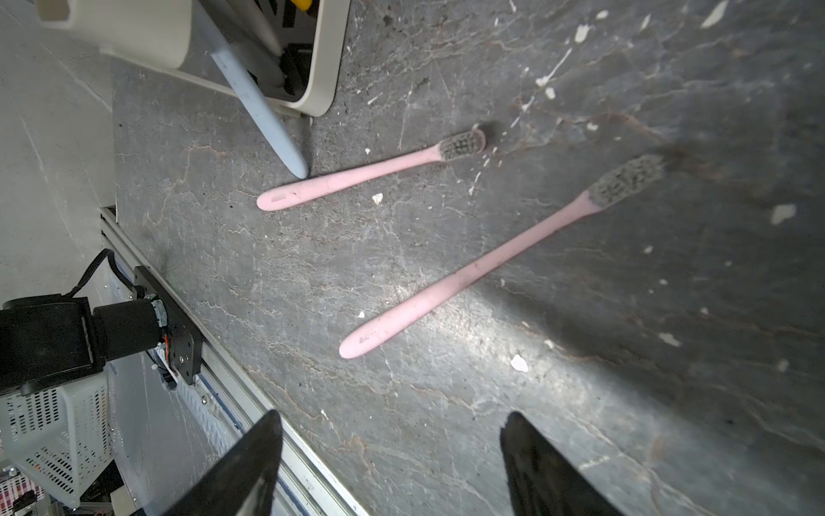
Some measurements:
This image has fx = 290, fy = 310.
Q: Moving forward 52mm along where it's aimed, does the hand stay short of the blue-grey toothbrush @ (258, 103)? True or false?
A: True
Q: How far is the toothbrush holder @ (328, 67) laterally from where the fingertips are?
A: Left 43mm
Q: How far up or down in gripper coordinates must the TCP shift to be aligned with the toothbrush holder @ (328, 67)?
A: Up 106mm
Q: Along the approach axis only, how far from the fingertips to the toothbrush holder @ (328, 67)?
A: Around 138mm
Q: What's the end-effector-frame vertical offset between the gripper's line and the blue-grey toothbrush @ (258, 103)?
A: Up 88mm
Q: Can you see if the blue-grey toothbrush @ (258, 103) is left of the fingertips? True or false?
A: True
